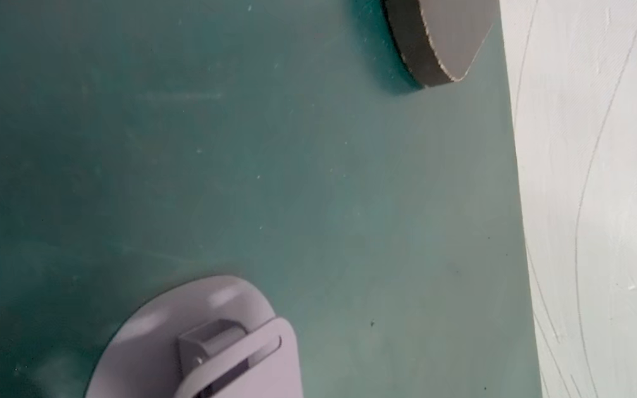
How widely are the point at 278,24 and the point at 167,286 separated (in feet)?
0.355

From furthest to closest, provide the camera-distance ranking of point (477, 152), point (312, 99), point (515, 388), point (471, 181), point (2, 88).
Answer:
1. point (515, 388)
2. point (477, 152)
3. point (471, 181)
4. point (312, 99)
5. point (2, 88)

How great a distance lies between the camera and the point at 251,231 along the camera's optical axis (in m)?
0.149

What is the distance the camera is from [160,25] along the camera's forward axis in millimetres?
122

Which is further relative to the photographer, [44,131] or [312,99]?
[312,99]

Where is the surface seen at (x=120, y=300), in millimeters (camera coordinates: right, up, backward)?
(-52, -25, -103)

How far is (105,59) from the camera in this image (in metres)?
0.105

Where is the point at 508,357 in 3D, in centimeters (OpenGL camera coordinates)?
(18.0, -14.6, -45.5)

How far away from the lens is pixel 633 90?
21.02 inches

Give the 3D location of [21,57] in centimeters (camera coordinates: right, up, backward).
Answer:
(-6.7, 3.0, -8.7)

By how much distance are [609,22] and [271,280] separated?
1.752 feet

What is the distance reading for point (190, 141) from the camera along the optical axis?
0.128 metres

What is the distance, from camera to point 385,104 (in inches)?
9.98

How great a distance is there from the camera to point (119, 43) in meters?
0.109

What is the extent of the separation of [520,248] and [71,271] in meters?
0.518

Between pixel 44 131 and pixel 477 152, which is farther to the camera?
pixel 477 152

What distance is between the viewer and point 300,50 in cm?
18.4

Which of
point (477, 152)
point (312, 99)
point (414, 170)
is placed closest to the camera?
point (312, 99)

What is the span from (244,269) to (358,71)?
0.126m

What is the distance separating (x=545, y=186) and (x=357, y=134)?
446 millimetres

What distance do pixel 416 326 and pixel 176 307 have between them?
0.605 feet

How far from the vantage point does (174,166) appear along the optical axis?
4.78 inches

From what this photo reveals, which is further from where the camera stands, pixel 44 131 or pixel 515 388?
pixel 515 388
